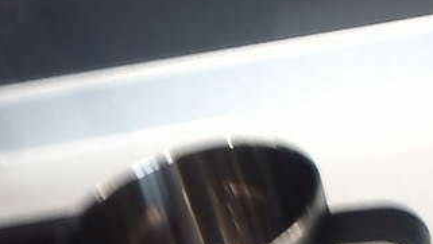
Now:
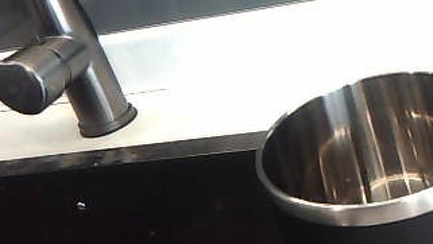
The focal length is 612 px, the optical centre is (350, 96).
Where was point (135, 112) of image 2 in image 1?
out of view
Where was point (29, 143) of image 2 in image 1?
out of view
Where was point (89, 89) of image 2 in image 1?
out of view
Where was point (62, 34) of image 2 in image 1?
out of view
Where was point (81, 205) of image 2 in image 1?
out of view
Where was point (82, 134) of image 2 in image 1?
out of view
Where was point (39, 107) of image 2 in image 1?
out of view
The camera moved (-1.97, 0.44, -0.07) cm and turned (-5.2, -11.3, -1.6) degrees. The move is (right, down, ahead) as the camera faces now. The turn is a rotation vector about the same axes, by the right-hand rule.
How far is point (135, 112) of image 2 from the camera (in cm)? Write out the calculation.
Same point in image 1: out of view, so can't triangulate
Depth by eye ≈ 52.9 cm
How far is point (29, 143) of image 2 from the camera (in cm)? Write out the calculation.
Same point in image 1: out of view, so can't triangulate
Depth by eye ≈ 51.8 cm
